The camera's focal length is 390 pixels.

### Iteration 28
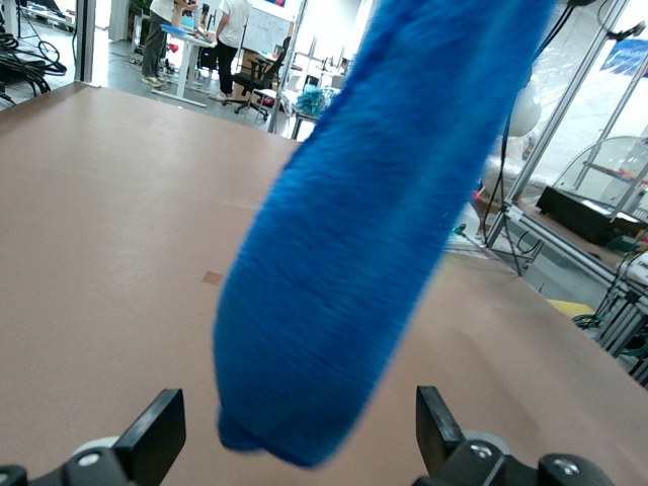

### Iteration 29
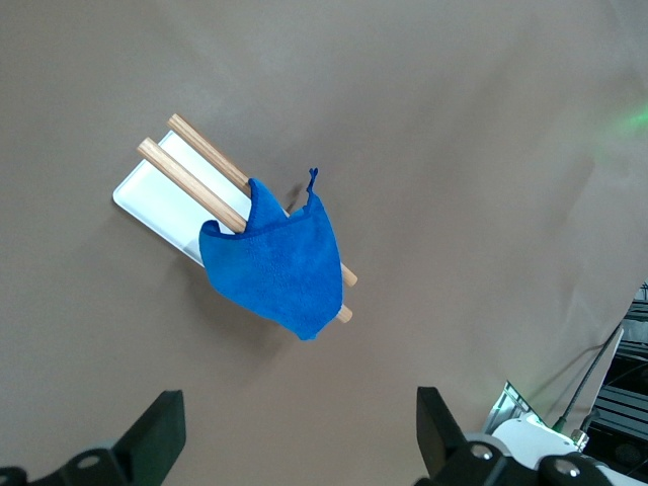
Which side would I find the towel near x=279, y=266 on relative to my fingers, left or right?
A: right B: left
B: left

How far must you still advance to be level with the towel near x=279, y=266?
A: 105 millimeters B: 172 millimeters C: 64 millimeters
B: 172 millimeters

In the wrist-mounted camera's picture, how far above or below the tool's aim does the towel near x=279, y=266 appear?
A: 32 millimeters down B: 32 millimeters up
B: 32 millimeters up

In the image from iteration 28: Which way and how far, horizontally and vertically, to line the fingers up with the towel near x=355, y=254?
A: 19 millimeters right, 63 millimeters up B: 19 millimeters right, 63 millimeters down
A: 19 millimeters right, 63 millimeters up

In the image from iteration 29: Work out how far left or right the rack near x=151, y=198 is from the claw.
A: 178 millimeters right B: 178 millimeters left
B: 178 millimeters left

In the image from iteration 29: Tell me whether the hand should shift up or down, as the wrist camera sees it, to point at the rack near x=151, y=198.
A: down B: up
B: up

